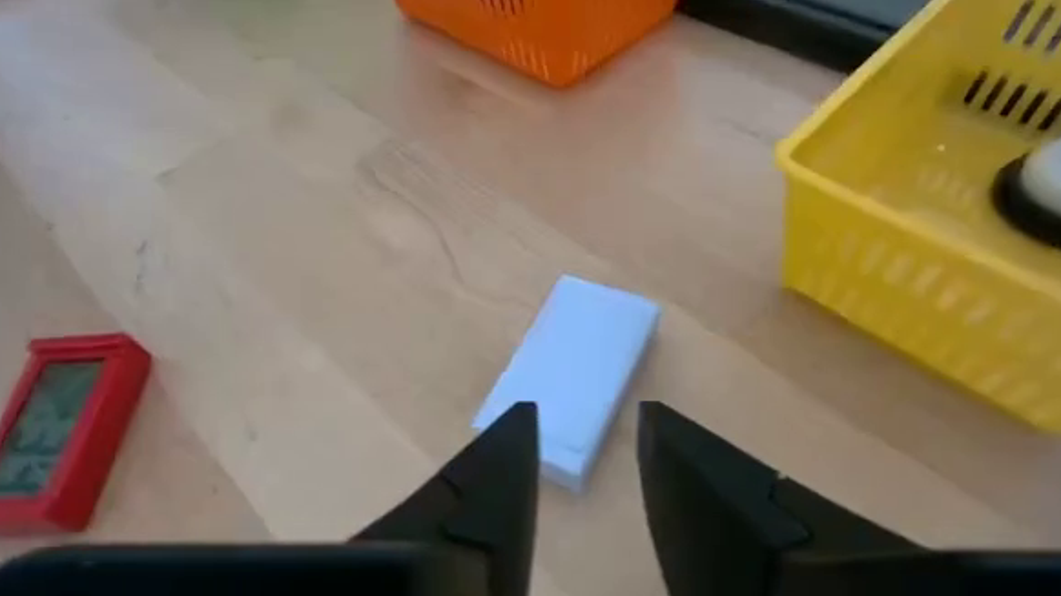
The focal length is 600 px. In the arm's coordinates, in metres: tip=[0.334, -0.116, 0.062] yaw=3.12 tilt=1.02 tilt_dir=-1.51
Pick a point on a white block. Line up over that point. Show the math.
White block: pixel (573, 374)
Spot straight below the gripper: (610, 547)
Gap right in the picture ≈ -0.007 m
Gap up in the picture ≈ 0.045 m
Picture right, in the arm's axes = (cos(yaw), sin(yaw)) = (cos(3.12), sin(3.12)) = (-1.000, 0.022)
Picture up, in the arm's axes = (-sin(yaw), cos(yaw)) = (-0.022, -1.000)
Move = gap right × picture right + gap up × picture up = -0.007 × (-1.000, 0.022) + 0.045 × (-0.022, -1.000) = (0.006, -0.045) m
Goal = tip + move = (0.334, -0.116) + (0.006, -0.045) = (0.340, -0.161) m
Length of the move = √(0.006² + (-0.045)²) = 0.045 m
Already lined up (within 0.02 m)? 0.045 ≥ 0.02, so no
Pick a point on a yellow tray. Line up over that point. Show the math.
Yellow tray: pixel (928, 267)
Spot straight below the gripper: (610, 547)
Gap right in the picture ≈ 0.086 m
Gap up in the picture ≈ 0.054 m
Picture right, in the arm's axes = (cos(yaw), sin(yaw)) = (cos(3.12), sin(3.12)) = (-1.000, 0.022)
Picture up, in the arm's axes = (-sin(yaw), cos(yaw)) = (-0.022, -1.000)
Move = gap right × picture right + gap up × picture up = 0.086 × (-1.000, 0.022) + 0.054 × (-0.022, -1.000) = (-0.087, -0.052) m
Goal = tip + move = (0.334, -0.116) + (-0.087, -0.052) = (0.247, -0.168) m
Length of the move = √((-0.087)² + (-0.052)²) = 0.101 m
Already lined up (within 0.02 m)? 0.101 ≥ 0.02, so no
